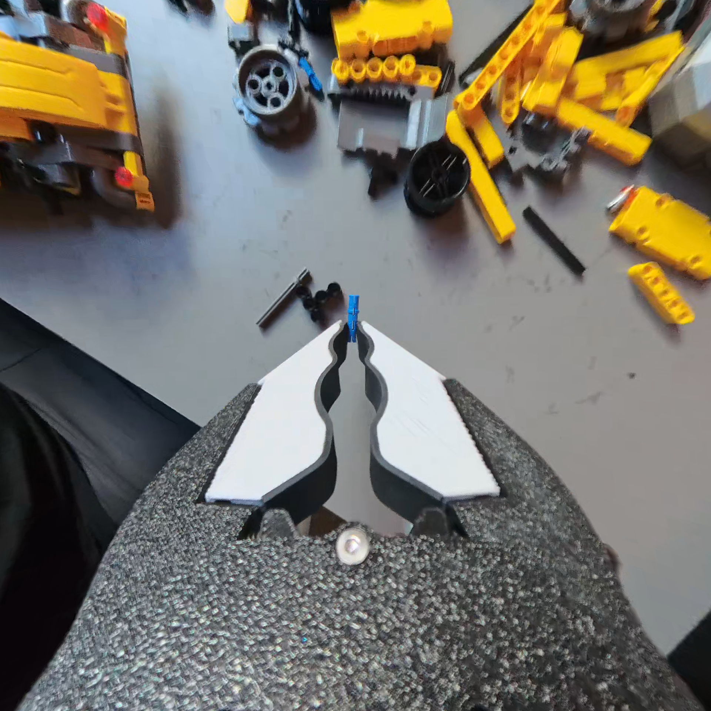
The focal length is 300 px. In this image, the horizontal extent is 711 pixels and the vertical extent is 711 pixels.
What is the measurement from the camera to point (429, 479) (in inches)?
2.64

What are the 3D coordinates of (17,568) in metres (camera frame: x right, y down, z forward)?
(-0.269, 0.170, 0.237)

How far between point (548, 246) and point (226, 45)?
0.672ft

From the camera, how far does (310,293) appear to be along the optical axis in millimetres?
169

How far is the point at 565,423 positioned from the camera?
0.18 metres

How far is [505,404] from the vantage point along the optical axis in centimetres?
17.6

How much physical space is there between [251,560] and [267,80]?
202mm

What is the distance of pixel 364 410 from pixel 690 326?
0.618ft

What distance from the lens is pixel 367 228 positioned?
168 millimetres

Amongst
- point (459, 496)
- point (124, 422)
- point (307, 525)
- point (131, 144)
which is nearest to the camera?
point (459, 496)

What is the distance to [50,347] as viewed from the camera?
0.30 m

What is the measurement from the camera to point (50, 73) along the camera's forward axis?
12.6 cm

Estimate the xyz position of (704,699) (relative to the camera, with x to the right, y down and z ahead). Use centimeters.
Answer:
(23.5, 23.2, 20.1)

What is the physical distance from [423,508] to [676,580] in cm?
24.0

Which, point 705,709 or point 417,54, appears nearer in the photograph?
point 417,54

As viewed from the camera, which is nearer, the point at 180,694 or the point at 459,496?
the point at 180,694

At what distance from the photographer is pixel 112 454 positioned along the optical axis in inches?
10.87

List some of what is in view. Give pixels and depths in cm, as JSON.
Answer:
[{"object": "long black axle", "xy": [554, 240], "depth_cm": 16.1}, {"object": "black wheel", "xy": [436, 177], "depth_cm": 14.9}, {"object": "short dark axle", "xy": [283, 298], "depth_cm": 17.1}, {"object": "grey table", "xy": [423, 346], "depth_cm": 17.4}, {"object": "yellow model", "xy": [69, 107], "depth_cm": 13.0}, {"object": "grey wheel hub", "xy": [267, 86], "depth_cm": 15.2}]
